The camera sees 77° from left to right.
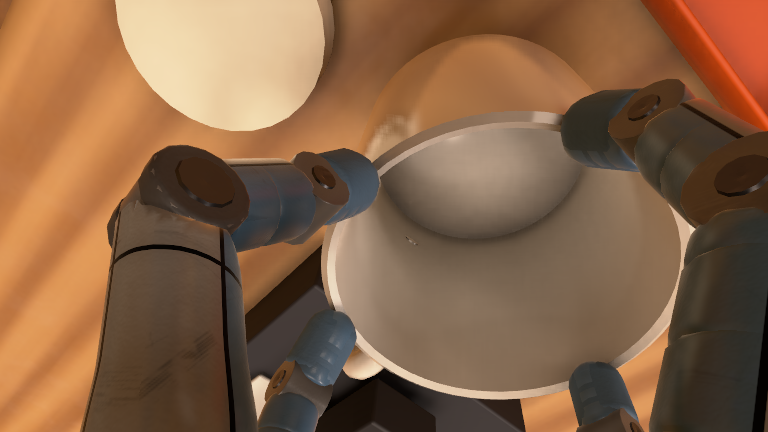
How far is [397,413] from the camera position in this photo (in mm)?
274

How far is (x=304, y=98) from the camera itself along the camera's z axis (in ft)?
0.719

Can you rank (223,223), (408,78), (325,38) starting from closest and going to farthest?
(223,223) < (408,78) < (325,38)

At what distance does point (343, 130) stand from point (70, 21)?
0.144 meters

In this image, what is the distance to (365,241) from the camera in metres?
0.177

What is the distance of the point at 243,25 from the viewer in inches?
7.85

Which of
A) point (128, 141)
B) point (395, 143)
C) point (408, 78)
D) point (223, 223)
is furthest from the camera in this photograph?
point (128, 141)

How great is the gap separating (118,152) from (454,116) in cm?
23.7

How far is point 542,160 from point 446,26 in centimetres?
7.9

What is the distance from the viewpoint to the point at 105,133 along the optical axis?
271 mm

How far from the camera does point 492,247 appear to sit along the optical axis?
220 mm

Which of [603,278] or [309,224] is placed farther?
[603,278]

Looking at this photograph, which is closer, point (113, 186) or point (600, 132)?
point (600, 132)

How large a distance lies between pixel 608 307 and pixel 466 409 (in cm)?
17.7

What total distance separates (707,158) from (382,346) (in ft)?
0.374

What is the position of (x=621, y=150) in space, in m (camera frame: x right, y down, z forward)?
(0.043, -0.012, 0.087)

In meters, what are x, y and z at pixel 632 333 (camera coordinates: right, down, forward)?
(0.074, 0.035, 0.143)

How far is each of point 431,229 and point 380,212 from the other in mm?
35

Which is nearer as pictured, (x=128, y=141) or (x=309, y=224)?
(x=309, y=224)

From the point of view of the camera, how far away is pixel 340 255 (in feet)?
0.469

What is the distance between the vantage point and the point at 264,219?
0.253ft

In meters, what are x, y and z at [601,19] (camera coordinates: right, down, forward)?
(0.099, -0.089, 0.220)

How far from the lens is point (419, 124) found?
0.382 feet
